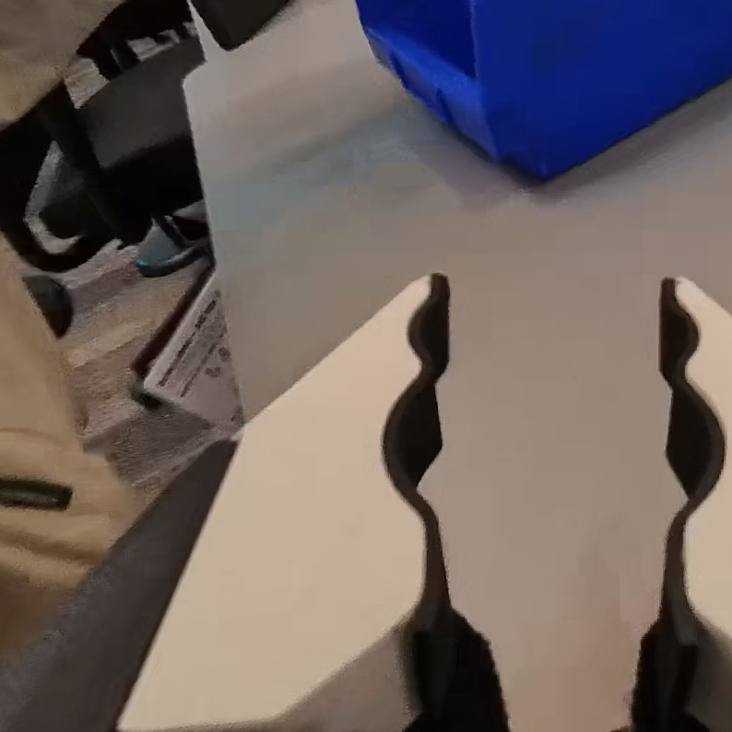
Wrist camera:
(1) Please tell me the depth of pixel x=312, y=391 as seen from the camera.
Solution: Roughly 0.107 metres.
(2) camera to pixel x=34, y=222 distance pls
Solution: Depth: 1.387 metres.
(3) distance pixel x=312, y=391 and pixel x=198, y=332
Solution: About 0.767 metres, straight-line.
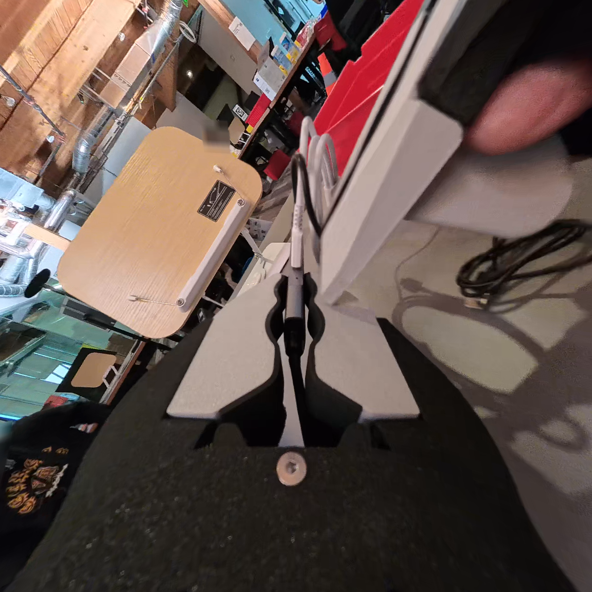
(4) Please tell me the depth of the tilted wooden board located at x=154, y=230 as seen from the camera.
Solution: Roughly 0.424 metres.
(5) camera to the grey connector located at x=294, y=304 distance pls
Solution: Depth: 0.105 metres.
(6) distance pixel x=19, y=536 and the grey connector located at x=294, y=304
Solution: About 1.288 metres, straight-line.
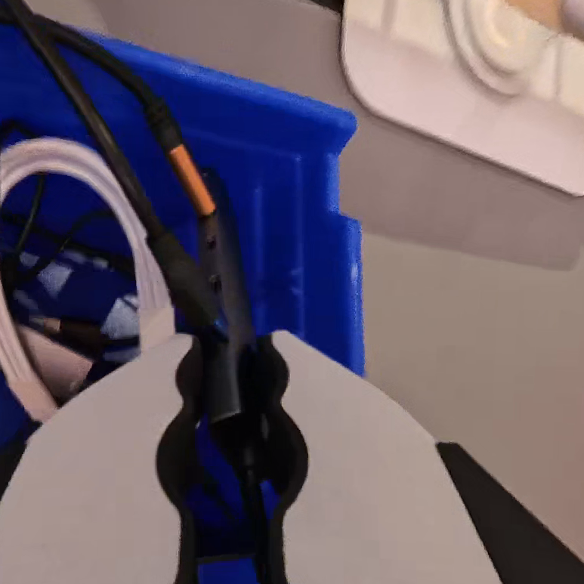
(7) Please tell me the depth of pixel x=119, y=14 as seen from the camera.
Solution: Roughly 0.291 metres.
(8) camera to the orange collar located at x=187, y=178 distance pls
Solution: Depth: 0.158 metres.
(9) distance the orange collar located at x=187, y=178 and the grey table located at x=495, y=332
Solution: About 0.280 metres, straight-line.
